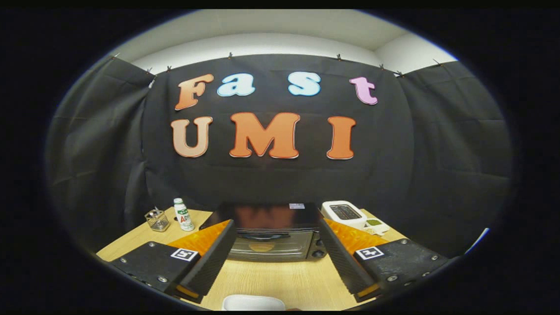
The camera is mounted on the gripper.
the point at (307, 194) z-depth - 87 cm
less depth (the point at (345, 96) vs the point at (334, 259)) - the point at (334, 259)
the point at (147, 113) distance from lens - 83 cm
distance camera to the point at (143, 178) - 86 cm
closest between the point at (233, 120) and the point at (307, 220) - the point at (307, 220)
